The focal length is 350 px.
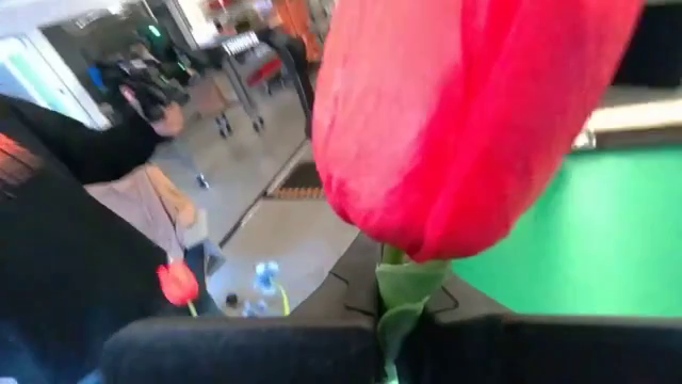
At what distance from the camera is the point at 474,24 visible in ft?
0.159

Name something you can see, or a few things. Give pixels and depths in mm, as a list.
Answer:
- smooth red tulip [457,117]: 53 mm

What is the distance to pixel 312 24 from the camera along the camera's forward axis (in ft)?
17.276

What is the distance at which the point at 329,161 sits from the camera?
68 mm

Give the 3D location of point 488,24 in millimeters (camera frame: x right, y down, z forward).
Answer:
(21, -23, 48)

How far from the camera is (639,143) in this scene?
29.07 inches

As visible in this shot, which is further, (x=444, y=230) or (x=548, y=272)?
(x=548, y=272)

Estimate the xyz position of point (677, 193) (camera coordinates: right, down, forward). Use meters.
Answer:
(0.611, 0.008, 0.621)

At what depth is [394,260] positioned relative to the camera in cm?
7.9

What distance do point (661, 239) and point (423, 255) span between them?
2.348 feet

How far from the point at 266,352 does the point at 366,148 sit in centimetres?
3.8

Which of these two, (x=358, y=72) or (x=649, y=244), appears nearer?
(x=358, y=72)

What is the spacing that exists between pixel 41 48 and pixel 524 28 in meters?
4.319

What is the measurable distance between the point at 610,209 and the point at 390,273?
0.758m

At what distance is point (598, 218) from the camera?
635 millimetres

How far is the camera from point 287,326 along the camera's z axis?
3.5 cm

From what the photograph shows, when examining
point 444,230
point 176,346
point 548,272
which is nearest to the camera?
point 176,346

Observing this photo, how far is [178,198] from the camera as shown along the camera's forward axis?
1425mm
